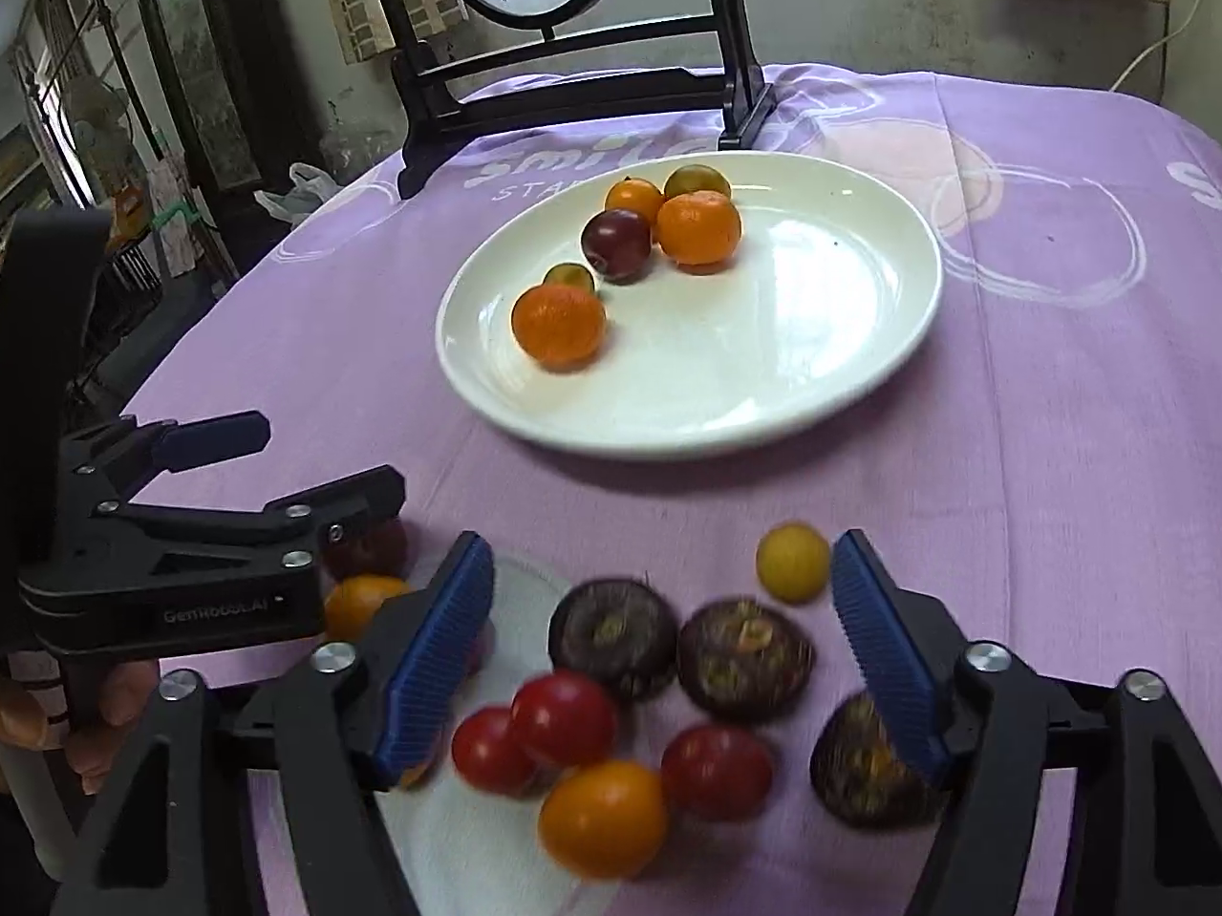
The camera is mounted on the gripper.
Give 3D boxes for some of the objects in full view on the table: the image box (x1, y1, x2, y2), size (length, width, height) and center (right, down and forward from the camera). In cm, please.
red cherry tomato: [511, 670, 618, 767], [2.8, 2.4, 3.9], [-1.2, 8.1, 16.4] cm

